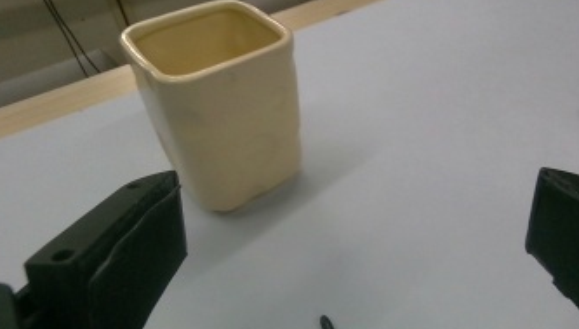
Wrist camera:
**Am I right that the spot at pixel (364, 42) is closer to the camera than the spot at pixel (105, 141), or not? Return a boolean.**
False

**Please determine whether the spot at pixel (173, 26) is closer to the camera than the spot at pixel (576, 138). Return a boolean.**
True

**From the camera's point of view, how much farther is the spot at pixel (569, 33) than the spot at pixel (404, 321), in mm? Use a full sentence.**
Compared with the spot at pixel (404, 321), the spot at pixel (569, 33) is farther from the lens by 203 mm.

**From this vantage point, how far off is the spot at pixel (505, 192), in mm? Use a full sentence.**
As far as I can tell, the spot at pixel (505, 192) is 255 mm from the camera.

**Tell me how far it is between the spot at pixel (364, 42) and the spot at pixel (173, 26). (Unit: mm) Use a full sentence.**
Going straight from the spot at pixel (364, 42) to the spot at pixel (173, 26) covers 243 mm.

**need distance the spot at pixel (404, 321) to the spot at pixel (576, 138)
(Unit: mm) Use a full sentence.**
The segment joining the spot at pixel (404, 321) and the spot at pixel (576, 138) has a length of 219 mm.

